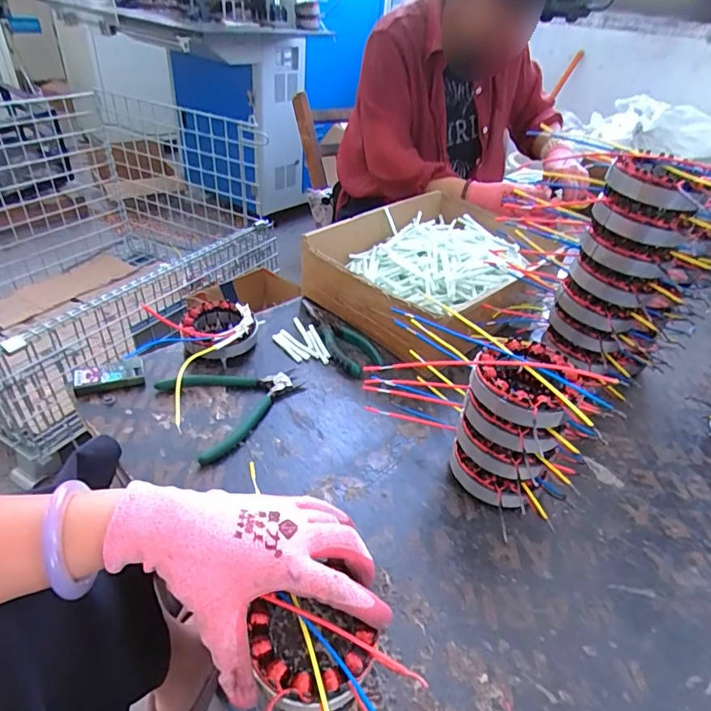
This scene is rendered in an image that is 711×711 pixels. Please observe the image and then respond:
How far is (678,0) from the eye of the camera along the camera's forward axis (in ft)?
4.944

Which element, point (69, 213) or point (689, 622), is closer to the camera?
point (689, 622)

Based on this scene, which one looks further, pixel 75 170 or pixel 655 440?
pixel 75 170

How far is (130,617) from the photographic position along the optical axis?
433mm

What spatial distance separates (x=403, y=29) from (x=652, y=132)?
78.8 cm

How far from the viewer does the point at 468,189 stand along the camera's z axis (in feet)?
2.901

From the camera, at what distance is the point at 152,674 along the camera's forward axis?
1.681ft

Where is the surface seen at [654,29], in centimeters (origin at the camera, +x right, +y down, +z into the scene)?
(97.8, -106.5, 157.3)

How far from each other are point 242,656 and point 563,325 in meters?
0.447

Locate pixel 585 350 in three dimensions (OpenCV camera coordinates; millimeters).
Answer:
(259, -5, 538)

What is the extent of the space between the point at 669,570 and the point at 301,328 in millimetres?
454

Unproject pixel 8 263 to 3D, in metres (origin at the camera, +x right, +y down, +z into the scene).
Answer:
(-1.039, -0.275, 1.435)

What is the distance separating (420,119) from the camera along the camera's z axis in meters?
0.954

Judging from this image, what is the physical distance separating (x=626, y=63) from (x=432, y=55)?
3.597 ft

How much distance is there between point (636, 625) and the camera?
0.364m

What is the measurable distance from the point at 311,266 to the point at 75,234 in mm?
1336

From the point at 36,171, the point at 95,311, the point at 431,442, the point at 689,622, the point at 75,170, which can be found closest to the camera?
the point at 689,622

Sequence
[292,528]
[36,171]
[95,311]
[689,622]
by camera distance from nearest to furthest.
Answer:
[292,528], [689,622], [95,311], [36,171]

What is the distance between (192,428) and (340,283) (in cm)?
25.9

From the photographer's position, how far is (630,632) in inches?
14.14

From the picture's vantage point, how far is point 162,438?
456mm

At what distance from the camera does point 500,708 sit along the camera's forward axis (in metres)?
0.311

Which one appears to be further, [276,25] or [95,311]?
[276,25]
